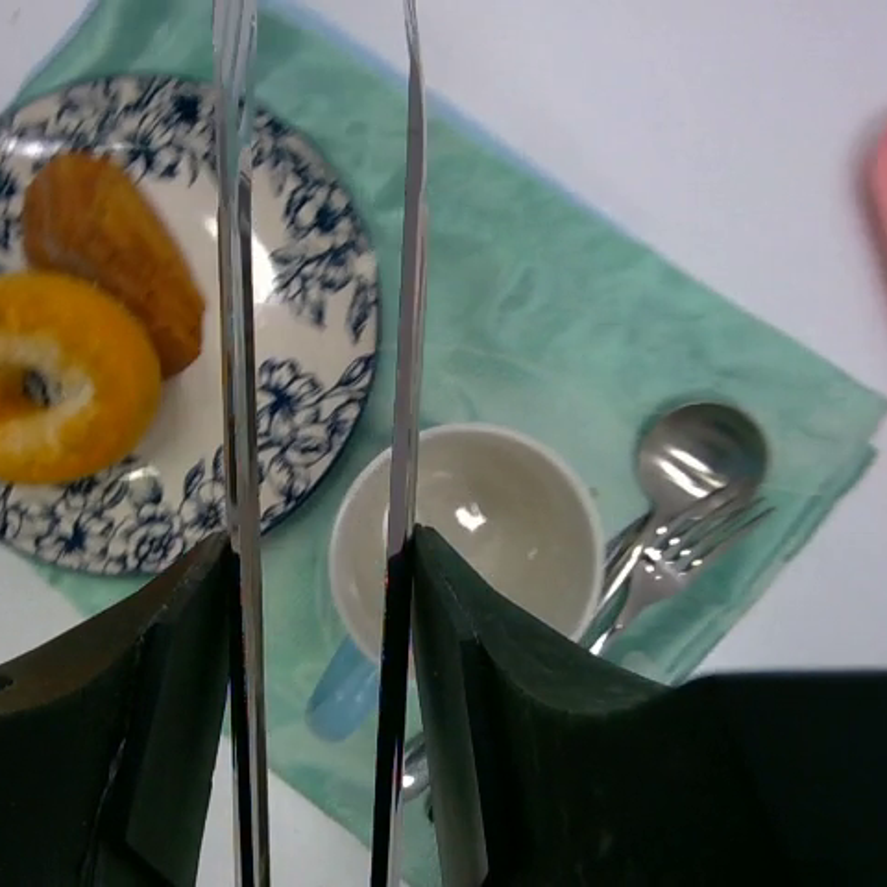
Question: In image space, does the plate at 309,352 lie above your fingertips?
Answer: yes

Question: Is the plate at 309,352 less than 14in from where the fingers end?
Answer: yes

